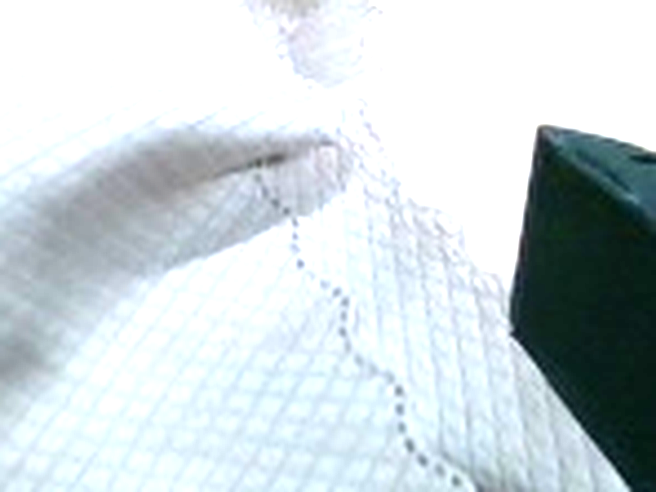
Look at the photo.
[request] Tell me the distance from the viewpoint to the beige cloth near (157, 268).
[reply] 13.0 cm
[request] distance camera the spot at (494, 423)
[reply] 12.3 cm
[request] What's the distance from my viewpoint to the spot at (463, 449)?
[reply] 11.8 cm
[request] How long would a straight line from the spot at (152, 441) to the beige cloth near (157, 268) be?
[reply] 2.9 cm
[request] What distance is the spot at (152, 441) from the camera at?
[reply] 10.9 cm
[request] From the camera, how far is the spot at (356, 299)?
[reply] 13.5 cm
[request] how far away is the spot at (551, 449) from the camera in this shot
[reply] 12.2 cm
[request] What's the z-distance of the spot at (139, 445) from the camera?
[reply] 10.8 cm
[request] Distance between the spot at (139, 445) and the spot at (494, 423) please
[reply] 4.2 cm
